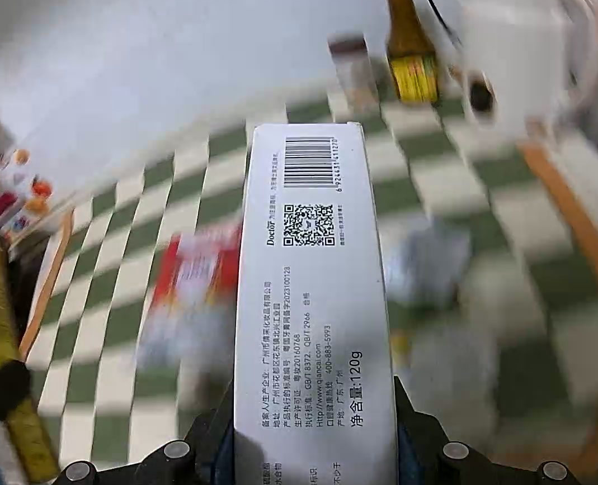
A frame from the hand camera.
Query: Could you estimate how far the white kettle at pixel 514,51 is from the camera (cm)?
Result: Approx. 27.5 centimeters
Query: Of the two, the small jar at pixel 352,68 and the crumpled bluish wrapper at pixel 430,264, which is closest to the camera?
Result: The crumpled bluish wrapper
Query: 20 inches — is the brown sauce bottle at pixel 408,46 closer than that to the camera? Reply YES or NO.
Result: YES
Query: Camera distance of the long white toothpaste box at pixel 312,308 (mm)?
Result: Approx. 97 millimeters
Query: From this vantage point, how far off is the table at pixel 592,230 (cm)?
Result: Approx. 23.6 centimeters
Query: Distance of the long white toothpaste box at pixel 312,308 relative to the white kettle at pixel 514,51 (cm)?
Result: Approx. 36.6 centimeters
